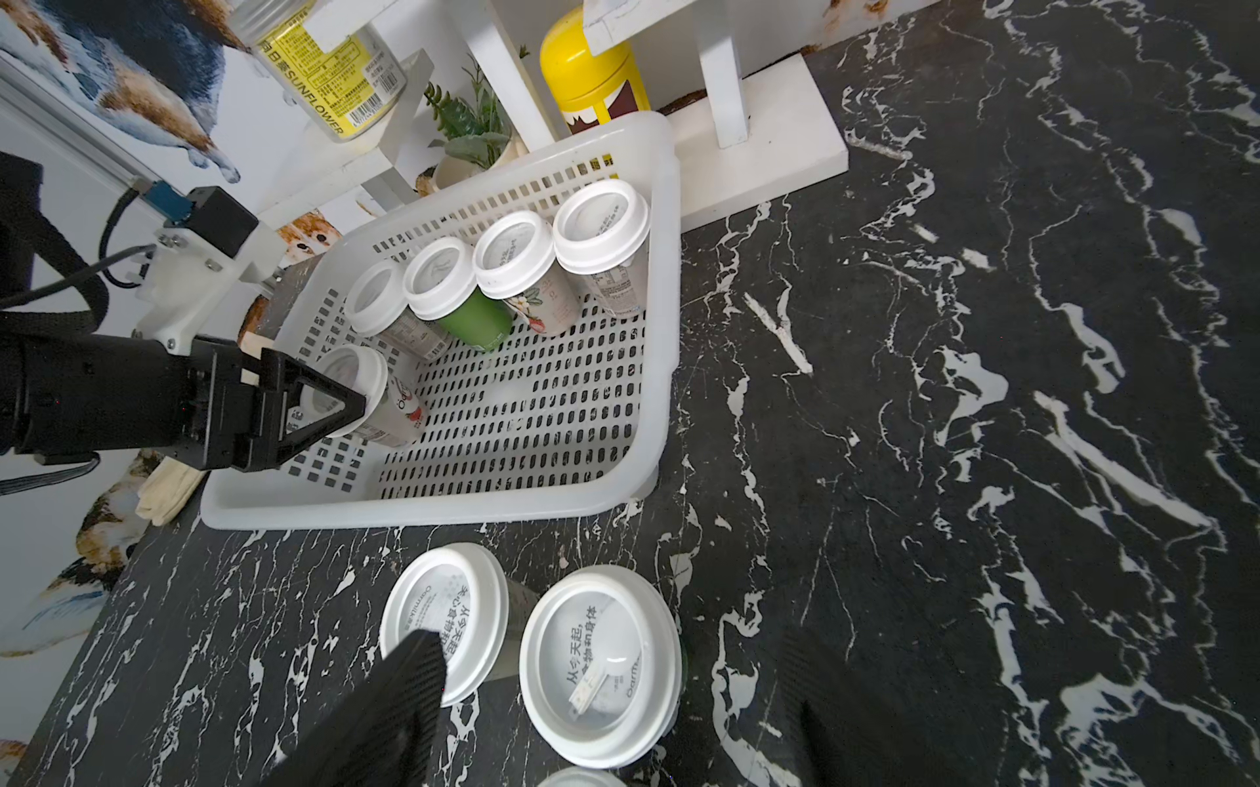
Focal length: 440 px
The real-world width of the cup at pixel (522, 277) is close to 6 centimeters.
The camera sees the cup at pixel (522, 277) at a depth of 32 centimeters.
From the viewpoint of this photo, the white plastic basket at pixel (548, 414) is 35 centimeters away.
The Euclidean distance from the cup at pixel (522, 277) to the white plastic basket at pixel (548, 414) measures 10 centimeters.
